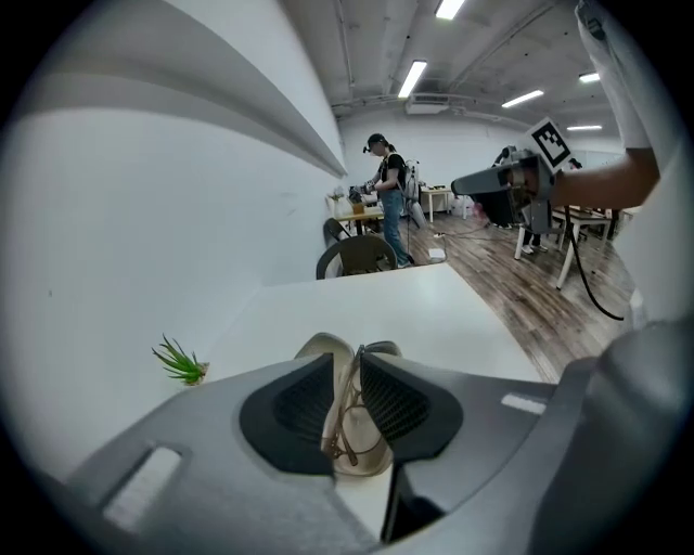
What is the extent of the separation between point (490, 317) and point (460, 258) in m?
2.101

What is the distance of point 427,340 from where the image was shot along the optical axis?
0.243 meters

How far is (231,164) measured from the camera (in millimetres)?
411

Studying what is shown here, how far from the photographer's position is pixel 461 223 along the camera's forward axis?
3.103 metres

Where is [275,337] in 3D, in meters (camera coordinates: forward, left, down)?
(0.316, 0.149, 0.137)

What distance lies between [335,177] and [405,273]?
2862 millimetres

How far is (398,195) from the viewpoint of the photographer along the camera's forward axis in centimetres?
160.7

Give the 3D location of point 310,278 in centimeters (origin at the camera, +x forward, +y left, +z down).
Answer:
(103.8, 23.2, 3.1)

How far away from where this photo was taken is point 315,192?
4.462 feet

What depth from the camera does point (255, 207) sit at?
21.40 inches

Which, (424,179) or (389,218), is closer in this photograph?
(389,218)

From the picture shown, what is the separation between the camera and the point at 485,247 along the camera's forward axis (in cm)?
200.2

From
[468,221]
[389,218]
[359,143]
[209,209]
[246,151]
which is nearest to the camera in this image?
[209,209]

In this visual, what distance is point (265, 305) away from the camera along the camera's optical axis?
1.444 feet

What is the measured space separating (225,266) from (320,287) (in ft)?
0.917

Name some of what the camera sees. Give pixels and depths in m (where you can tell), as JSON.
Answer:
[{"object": "case", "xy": [317, 348], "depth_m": 0.232}, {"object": "glasses", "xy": [345, 428]}, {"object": "person", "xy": [389, 196], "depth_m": 1.622}]

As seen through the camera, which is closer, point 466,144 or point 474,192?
point 474,192

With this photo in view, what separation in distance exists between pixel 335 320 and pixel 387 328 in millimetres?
110
